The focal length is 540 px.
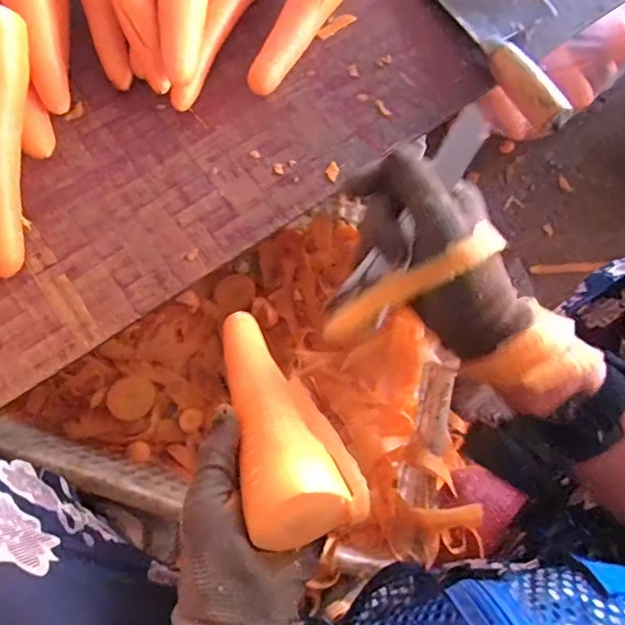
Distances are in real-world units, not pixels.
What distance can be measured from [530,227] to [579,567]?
63.5cm

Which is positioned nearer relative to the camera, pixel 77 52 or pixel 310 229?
pixel 77 52

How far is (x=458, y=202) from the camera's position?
34.4 centimetres

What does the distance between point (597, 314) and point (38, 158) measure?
0.53 metres

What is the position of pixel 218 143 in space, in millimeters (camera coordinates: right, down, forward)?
(-84, -151, 473)

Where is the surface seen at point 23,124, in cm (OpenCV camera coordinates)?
(-24.2, -15.8, 43.7)

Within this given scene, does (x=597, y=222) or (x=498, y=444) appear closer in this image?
(x=498, y=444)

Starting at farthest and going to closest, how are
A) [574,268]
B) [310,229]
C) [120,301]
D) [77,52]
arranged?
[574,268]
[310,229]
[77,52]
[120,301]

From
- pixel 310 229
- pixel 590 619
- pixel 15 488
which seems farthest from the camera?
pixel 310 229

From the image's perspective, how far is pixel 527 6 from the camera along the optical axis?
497 millimetres

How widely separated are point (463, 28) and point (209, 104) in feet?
0.79

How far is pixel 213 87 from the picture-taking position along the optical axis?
0.49 m

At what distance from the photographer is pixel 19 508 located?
1.096ft

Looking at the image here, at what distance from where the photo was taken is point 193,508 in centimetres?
31.8

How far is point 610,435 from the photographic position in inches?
13.04

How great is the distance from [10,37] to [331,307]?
325 millimetres

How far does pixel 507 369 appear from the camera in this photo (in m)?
0.34

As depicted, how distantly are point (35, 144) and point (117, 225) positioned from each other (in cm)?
9.7

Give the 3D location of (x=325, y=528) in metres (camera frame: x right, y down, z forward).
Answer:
(0.007, 0.127, 0.329)

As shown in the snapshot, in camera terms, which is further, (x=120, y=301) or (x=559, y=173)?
(x=559, y=173)

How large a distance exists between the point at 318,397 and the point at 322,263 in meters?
0.16

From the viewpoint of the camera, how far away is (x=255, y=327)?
1.439 ft

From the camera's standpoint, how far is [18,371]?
422 millimetres
